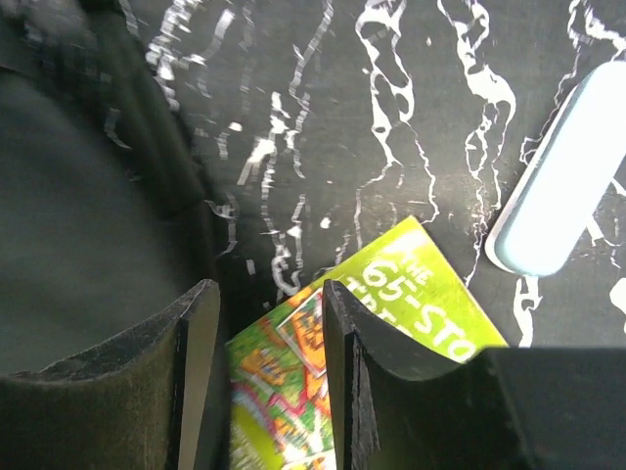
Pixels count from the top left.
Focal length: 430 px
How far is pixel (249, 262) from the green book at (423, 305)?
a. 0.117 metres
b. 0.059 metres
a. 0.117 metres
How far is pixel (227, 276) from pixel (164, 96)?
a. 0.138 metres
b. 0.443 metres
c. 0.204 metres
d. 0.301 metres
a. 0.138 metres
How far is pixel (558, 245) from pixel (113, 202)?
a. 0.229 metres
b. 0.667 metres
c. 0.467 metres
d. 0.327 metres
a. 0.229 metres
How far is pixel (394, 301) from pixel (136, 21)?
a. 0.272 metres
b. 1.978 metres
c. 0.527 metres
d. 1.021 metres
a. 0.272 metres
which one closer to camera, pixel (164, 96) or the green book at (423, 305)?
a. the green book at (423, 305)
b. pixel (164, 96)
a. the green book at (423, 305)
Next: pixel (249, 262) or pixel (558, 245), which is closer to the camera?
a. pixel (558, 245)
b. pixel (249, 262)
a. pixel (558, 245)
